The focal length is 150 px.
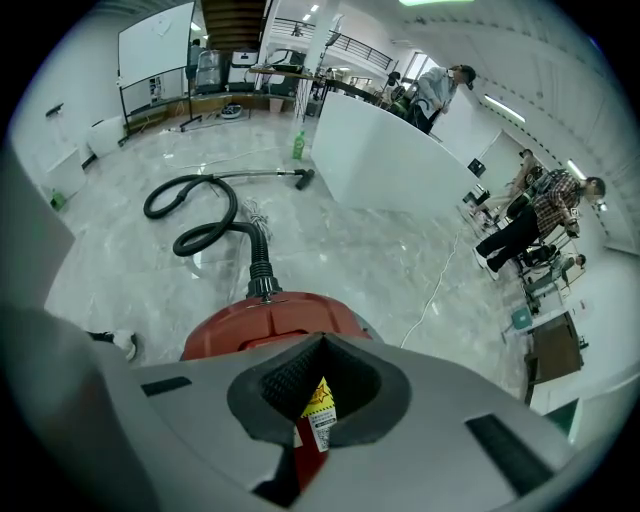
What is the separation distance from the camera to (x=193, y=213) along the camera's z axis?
625 mm

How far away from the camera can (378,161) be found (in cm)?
68.1

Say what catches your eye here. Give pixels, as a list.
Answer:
- curved lid [263, 323]

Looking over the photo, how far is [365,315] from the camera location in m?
0.592

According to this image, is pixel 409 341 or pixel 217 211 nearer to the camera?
pixel 409 341

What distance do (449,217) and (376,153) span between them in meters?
1.568

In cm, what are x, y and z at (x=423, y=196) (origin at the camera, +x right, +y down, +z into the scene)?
(80.5, -49.2, 100.5)

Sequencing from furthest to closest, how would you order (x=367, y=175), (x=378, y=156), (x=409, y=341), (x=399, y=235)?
1. (x=399, y=235)
2. (x=367, y=175)
3. (x=378, y=156)
4. (x=409, y=341)

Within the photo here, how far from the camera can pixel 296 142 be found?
1.018 metres

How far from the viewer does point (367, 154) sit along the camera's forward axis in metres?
0.641

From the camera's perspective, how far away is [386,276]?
2.380 feet

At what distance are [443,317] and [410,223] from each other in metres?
0.721

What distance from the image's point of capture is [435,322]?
26.03 inches

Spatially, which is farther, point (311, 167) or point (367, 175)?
point (311, 167)

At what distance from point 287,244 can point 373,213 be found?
2.122ft

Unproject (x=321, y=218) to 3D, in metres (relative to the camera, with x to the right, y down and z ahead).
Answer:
(0.005, -0.224, 0.815)

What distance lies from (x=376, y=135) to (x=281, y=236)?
64.8 centimetres

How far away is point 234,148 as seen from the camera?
3.435 feet
